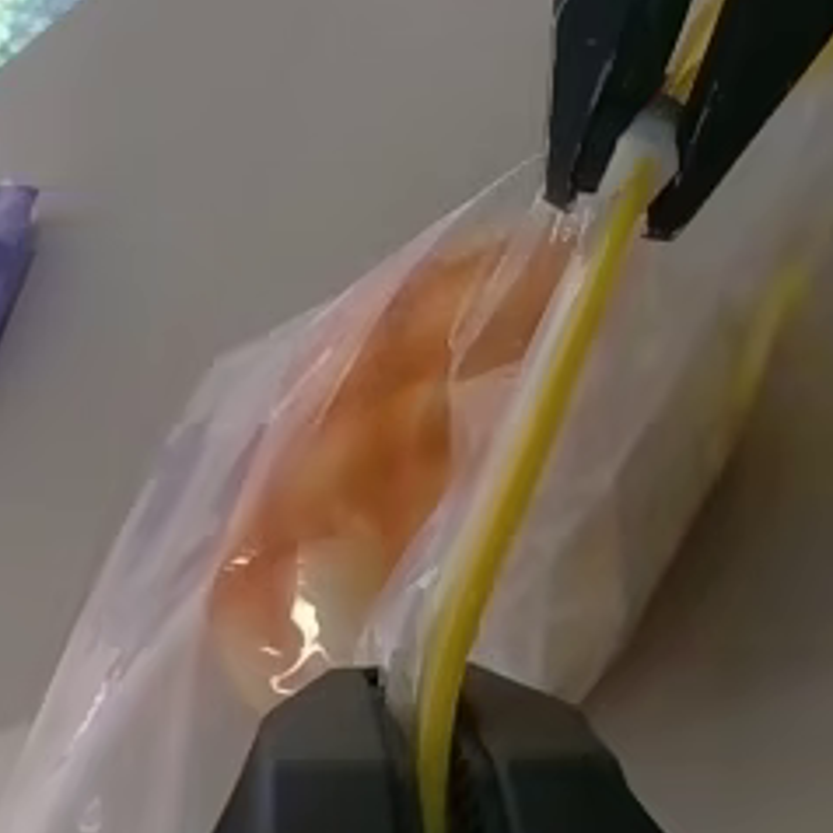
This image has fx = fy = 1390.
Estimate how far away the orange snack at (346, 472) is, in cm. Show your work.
True span ≈ 7.5 cm
Endpoints: (231, 674), (482, 237)
Span in the image = √((482 − 231)² + (674 − 237)²) = 504 px
Depth = focal length × true span ÷ span in the image = 1390 × 7.5 ÷ 504 = 20.7 cm
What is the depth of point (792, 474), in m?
0.187
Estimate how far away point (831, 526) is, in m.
0.177
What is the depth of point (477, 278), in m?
0.195
